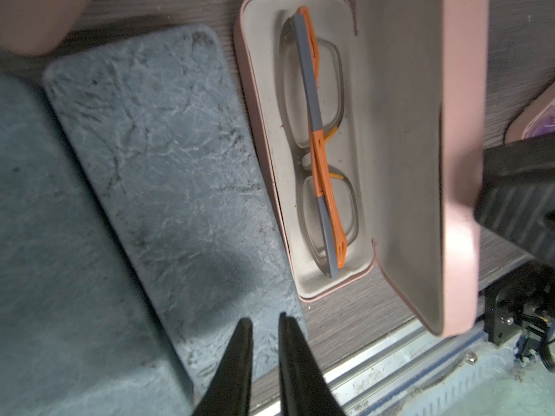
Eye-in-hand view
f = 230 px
the spot at pixel (x=372, y=270) observed depth - 19.4 cm
the spot at pixel (x=374, y=320) camera distance - 20.7 cm
the spot at pixel (x=522, y=164) vs the spot at pixel (x=289, y=127) closest - the spot at pixel (x=522, y=164)
which farther the spot at pixel (x=454, y=343) or the spot at pixel (x=50, y=40) - the spot at pixel (x=454, y=343)
